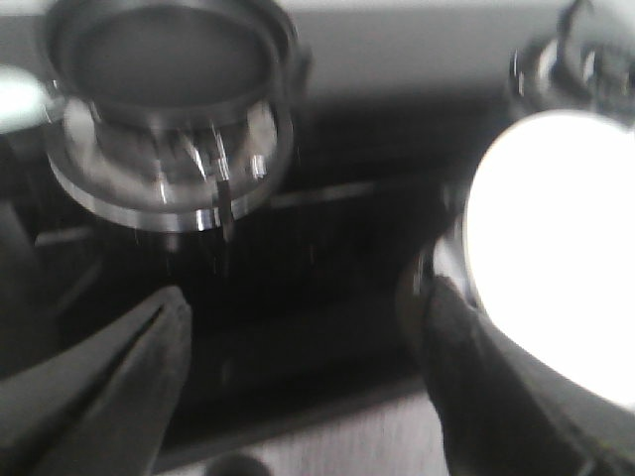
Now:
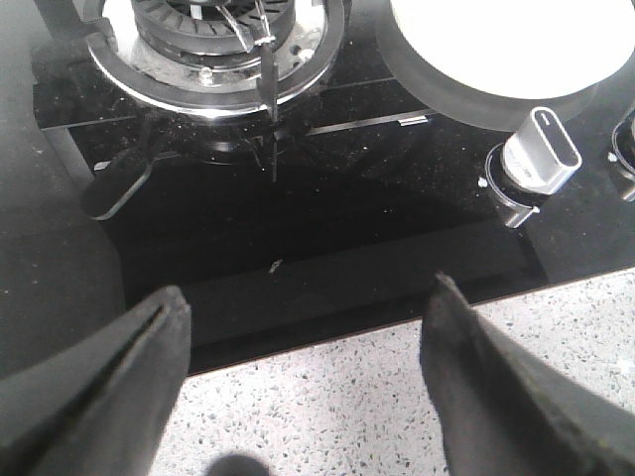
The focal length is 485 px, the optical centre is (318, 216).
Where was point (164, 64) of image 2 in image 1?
[122, 174]
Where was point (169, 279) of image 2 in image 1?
hidden
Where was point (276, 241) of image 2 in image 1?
[227, 347]
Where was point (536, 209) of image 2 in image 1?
hidden
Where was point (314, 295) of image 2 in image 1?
[263, 401]
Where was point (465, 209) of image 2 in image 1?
[402, 311]
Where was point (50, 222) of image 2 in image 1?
out of view
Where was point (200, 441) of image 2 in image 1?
out of view
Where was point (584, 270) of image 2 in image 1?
hidden
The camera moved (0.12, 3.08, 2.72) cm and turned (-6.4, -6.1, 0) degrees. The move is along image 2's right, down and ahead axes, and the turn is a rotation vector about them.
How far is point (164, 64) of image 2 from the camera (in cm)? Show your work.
In image 1: (122, 174)
Lens distortion: small
With the camera's turn undone = (122, 174) rotated by (6.4, 6.1, 0) degrees = (177, 121)
Shift in y = 121 - 64 = 57 px
Pixels from centre = 121 - 216 = -95 px
Depth = (focal length * move down - pixels from centre * move ahead) / shift = (485 * 3.08 - (-95) * 2.72) / 57 = (1493.8 - (-258.4)) / 57 = 1752.2 / 57 = 30.7 cm
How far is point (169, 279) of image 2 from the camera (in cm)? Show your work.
In image 1: hidden, so can't triangulate
Depth ≈ 25.8 cm
